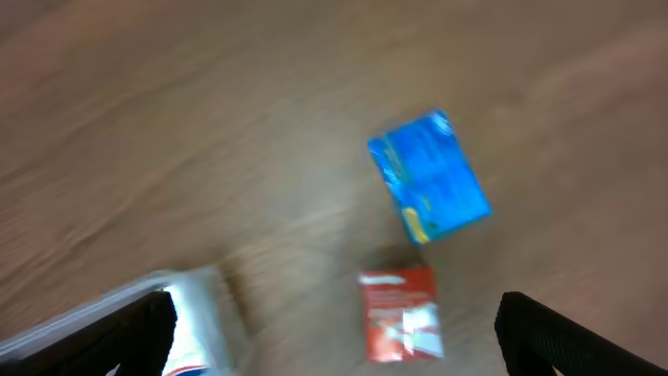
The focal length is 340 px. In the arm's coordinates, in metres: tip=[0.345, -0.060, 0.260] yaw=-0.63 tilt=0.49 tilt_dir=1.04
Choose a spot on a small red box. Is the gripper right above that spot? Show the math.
Small red box: pixel (400, 290)
Where the gripper would land: (345, 233)
Offset right in the image ≈ 0.054 m
Offset up in the image ≈ -0.051 m
Image right, in the arm's axes = (cos(yaw), sin(yaw)) = (cos(-0.63), sin(-0.63)) = (0.808, -0.589)
Image up, in the arm's axes = (-sin(yaw), cos(yaw)) = (0.589, 0.808)
Move = offset right × image right + offset up × image up = 0.054 × (0.808, -0.589) + (-0.051) × (0.589, 0.808) = (0.014, -0.073) m
Target = tip + move = (0.345, -0.060) + (0.014, -0.073) = (0.359, -0.133) m
Distance to move = √(0.014² + (-0.073)²) = 0.074 m
Lined up (within 0.02 m)? 0.074 ≥ 0.02, so no
